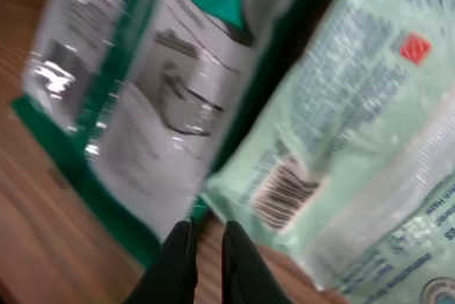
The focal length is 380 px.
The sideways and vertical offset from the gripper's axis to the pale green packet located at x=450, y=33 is 5.8 centimetres to the right and 4.8 centimetres up.
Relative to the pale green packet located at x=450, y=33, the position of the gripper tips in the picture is lower.
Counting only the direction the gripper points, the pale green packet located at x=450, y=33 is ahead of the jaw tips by 1.6 centimetres.
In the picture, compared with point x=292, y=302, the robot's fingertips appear higher.
